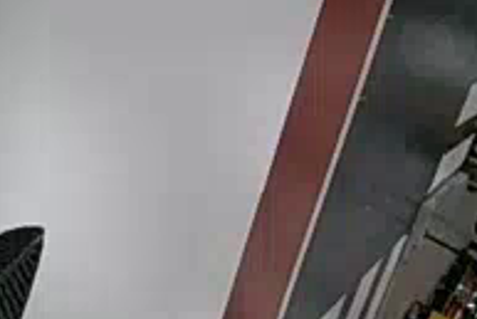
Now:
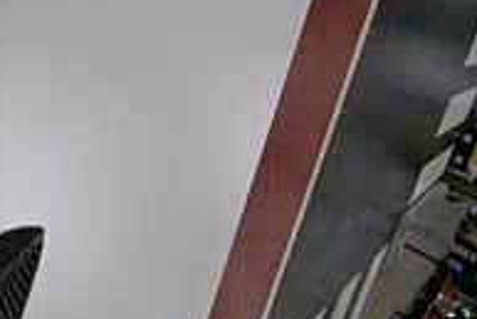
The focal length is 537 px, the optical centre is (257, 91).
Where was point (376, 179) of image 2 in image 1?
[396, 168]
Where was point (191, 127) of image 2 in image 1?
[210, 99]
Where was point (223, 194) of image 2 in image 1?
[244, 172]
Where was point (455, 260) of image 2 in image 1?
[476, 251]
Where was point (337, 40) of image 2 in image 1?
[355, 27]
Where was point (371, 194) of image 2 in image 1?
[391, 183]
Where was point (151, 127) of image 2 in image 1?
[169, 97]
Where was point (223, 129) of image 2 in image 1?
[243, 103]
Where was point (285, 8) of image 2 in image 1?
out of view
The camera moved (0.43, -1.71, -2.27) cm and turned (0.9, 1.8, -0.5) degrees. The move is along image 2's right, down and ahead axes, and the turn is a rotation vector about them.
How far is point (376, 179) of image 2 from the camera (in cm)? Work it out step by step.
In image 1: (396, 168)
Lens distortion: small
With the camera's turn undone = (396, 168) rotated by (-0.9, -1.8, 0.5) degrees = (378, 177)
Shift in x = 378 − 376 = 2 px, too small to triangulate
Estimated depth ≈ 472.0 cm
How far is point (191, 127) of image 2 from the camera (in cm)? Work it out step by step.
In image 1: (210, 99)
Lens distortion: small
With the camera's turn undone = (210, 99) rotated by (-0.9, -1.8, 0.5) degrees = (193, 107)
Shift in y = 107 − 127 = -20 px
Pixels from centre = 107 − 91 = 16 px
Depth = (focal length × move down − pixels from centre × move ahead) / shift = (537 × (-1.71) − 16 × (-2.27)) / (-20) = (-918.27 − (-36.32)) / (-20) = -881.95 / (-20) = 44.1 cm
